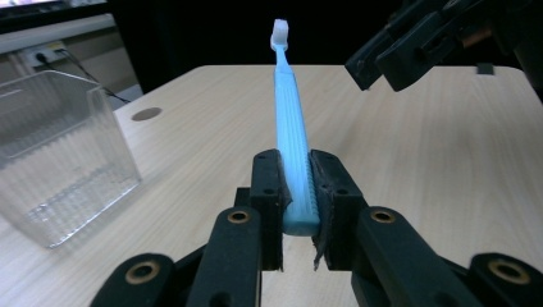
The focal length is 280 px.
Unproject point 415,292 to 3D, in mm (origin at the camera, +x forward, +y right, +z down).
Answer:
(47, 25, 24)

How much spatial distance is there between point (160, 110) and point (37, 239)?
10.89 inches

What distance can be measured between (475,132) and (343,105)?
5.99 inches

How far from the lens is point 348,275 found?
0.579ft

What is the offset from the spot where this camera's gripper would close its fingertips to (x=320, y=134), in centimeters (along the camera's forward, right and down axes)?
(20.9, 4.7, -2.9)

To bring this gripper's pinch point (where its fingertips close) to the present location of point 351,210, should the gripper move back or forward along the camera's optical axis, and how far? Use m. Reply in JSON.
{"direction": "back", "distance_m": 0.038}

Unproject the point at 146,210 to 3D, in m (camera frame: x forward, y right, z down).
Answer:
(0.255, -0.115, 0.052)

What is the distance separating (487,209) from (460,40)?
130 millimetres

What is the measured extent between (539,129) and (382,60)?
0.243 m

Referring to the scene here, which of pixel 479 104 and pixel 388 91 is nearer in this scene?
pixel 479 104

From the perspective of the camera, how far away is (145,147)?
0.358 meters

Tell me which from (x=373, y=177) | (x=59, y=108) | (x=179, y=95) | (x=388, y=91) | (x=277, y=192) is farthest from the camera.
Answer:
(x=179, y=95)

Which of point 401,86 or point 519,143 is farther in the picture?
point 519,143

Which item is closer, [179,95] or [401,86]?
[401,86]

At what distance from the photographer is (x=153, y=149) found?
1.150 ft

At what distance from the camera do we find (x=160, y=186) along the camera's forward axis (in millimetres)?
283

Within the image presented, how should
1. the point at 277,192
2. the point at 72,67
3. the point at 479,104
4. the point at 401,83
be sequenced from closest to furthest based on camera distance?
the point at 277,192 < the point at 401,83 < the point at 479,104 < the point at 72,67

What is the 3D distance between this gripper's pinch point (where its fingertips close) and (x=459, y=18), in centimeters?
12.1

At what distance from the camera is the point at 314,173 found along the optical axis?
0.096 meters

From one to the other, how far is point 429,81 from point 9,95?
501 millimetres

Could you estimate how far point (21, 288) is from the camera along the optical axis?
0.662ft

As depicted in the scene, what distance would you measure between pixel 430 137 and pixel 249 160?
0.631 feet

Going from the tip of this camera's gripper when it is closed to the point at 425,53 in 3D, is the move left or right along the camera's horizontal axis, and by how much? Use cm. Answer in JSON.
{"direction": "right", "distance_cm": 7.3}

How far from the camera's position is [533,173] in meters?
0.228

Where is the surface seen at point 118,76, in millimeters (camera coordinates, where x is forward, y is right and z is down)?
(1655, -917, -466)

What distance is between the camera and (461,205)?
210 millimetres

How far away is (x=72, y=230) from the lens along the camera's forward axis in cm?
23.8
